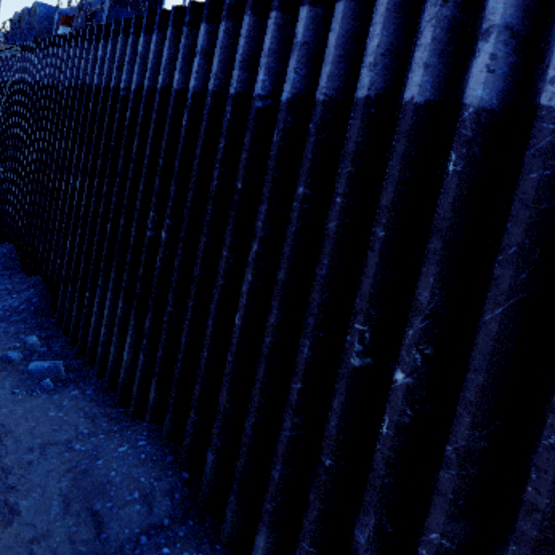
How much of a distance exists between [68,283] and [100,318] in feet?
6.53

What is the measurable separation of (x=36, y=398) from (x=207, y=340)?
345cm

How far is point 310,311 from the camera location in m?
4.83

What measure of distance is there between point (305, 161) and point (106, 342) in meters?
5.33

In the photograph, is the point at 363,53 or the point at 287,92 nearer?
the point at 363,53

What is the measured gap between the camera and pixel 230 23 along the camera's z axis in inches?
232

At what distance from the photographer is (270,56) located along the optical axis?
17.3 ft

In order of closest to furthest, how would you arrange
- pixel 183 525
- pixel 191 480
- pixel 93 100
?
pixel 183 525, pixel 191 480, pixel 93 100

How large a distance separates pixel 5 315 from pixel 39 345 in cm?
187

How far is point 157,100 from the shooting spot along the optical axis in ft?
23.7

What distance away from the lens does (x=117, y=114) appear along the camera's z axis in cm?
838

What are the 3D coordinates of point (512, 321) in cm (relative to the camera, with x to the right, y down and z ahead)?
(143, 24, 356)

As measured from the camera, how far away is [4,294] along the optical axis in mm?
11590

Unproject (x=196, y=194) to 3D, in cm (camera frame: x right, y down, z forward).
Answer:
(-105, -108, 642)

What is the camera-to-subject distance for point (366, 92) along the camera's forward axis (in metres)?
4.30

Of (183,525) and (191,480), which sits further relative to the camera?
(191,480)

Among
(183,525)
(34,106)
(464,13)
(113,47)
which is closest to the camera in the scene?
(464,13)

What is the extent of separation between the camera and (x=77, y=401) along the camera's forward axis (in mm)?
7802

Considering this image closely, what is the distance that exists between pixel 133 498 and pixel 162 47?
6140 mm

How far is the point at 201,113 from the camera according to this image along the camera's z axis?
651 cm

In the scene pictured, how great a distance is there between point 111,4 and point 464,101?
36.7 feet

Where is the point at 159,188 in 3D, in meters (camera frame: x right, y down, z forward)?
(-1.72, -1.30, 7.16)

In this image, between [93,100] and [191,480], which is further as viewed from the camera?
[93,100]
